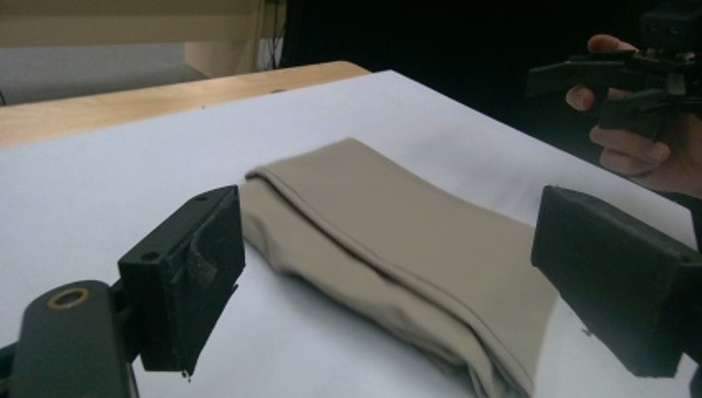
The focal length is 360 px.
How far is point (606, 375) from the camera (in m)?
0.235
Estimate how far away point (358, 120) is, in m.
0.458
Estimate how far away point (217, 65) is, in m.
2.125
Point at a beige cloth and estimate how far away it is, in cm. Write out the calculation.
Pixel: (416, 256)
Edges: (269, 165), (542, 334)
Size in pixels = √((542 − 269)² + (334 − 165)²) = 321 px
True size ≈ 24.8 cm
Distance from the camera = focal length × true size ÷ size in pixels = 360 × 24.8 ÷ 321 = 27.8 cm
